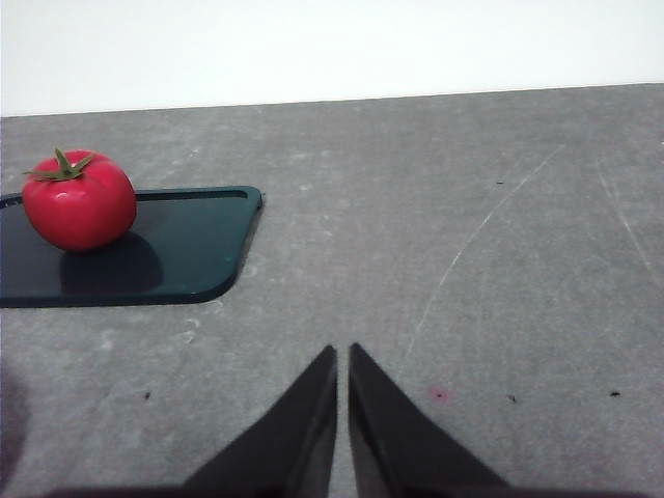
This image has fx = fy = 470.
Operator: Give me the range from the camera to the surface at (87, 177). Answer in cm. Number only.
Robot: 34.8
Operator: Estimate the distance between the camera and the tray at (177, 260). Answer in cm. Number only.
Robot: 35.6
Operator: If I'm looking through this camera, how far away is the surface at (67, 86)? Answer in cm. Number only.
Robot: 67.0
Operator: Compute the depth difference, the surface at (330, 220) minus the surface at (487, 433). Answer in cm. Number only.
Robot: 17.4
